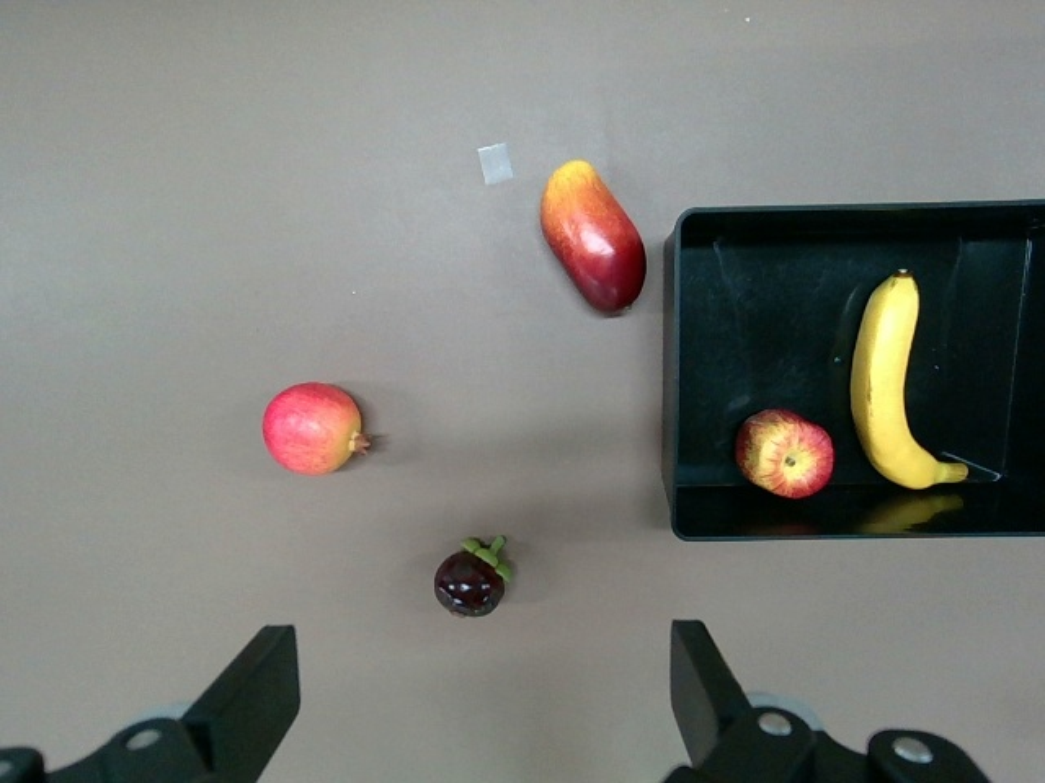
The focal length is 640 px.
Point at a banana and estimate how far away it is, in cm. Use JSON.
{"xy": [885, 384], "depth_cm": 50.7}
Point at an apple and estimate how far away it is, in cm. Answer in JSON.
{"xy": [786, 454], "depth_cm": 49.3}
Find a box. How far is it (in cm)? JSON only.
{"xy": [673, 392], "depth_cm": 46.8}
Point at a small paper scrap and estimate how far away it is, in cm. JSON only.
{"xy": [495, 162], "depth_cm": 52.3}
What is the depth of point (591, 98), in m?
0.51
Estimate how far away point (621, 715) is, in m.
0.61
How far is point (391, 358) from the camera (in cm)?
55.5
